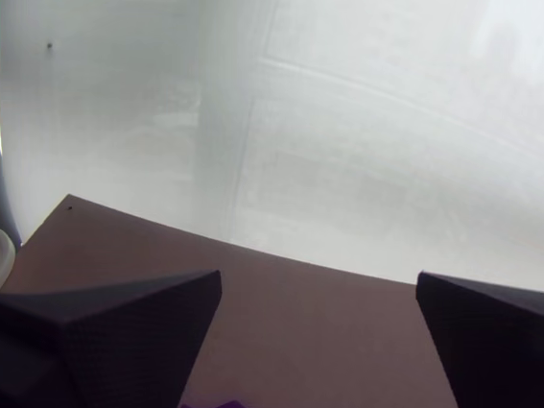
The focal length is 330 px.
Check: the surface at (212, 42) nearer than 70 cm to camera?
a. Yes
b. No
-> a. Yes
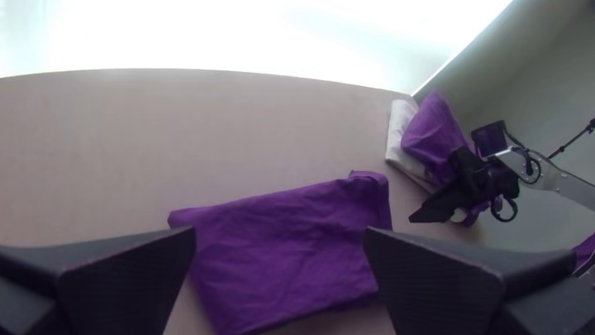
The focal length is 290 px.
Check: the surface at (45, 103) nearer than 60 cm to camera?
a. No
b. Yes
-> b. Yes
